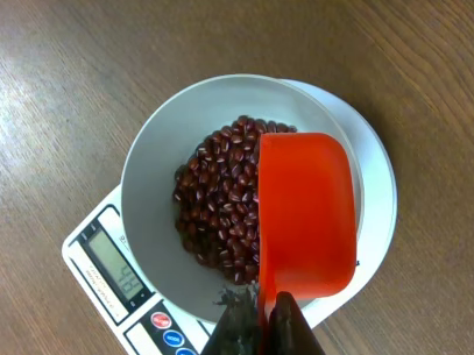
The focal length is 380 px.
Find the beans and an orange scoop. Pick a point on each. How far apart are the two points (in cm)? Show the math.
Beans: pixel (217, 196), depth ≈ 21.9 cm
Orange scoop: pixel (305, 214), depth ≈ 10.8 cm
Gap in the image plane ≈ 4.0 cm
Depth gap = 21.9 − 10.8 = 11.1 cm
Total distance = √(gap in the image plane² + depth gap²) = √(4.0² + 11.1²) = 11.8 cm
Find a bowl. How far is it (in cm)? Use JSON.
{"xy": [151, 162], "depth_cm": 20.5}
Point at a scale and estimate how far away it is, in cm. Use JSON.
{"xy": [110, 268], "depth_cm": 26.4}
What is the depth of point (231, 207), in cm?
21.6
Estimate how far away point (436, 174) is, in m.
0.244
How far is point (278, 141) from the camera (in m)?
0.120
